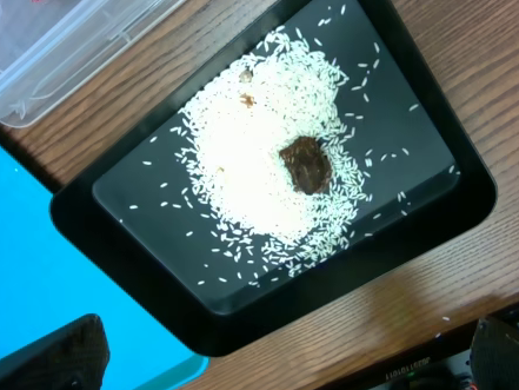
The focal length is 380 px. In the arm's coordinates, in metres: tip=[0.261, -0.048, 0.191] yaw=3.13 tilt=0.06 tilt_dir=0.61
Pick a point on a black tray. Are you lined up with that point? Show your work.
Black tray: at (218, 315)
Going straight down, the gripper lands at: (302, 121)
Offset right in the picture ≈ -0.074 m
Offset up in the picture ≈ -0.185 m
Picture right, in the arm's axes = (cos(yaw), sin(yaw)) = (cos(3.13), sin(3.13)) = (-1.000, 0.012)
Picture up, in the arm's axes = (-sin(yaw), cos(yaw)) = (-0.012, -1.000)
Move = offset right × picture right + offset up × picture up = -0.074 × (-1.000, 0.012) + (-0.185) × (-0.012, -1.000) = (0.076, 0.184) m
Goal = tip + move = (0.261, -0.048) + (0.076, 0.184) = (0.337, 0.136) m
Distance to move = √(0.076² + 0.184²) = 0.199 m
Lined up (within 0.02 m)? 0.199 ≥ 0.02, so no
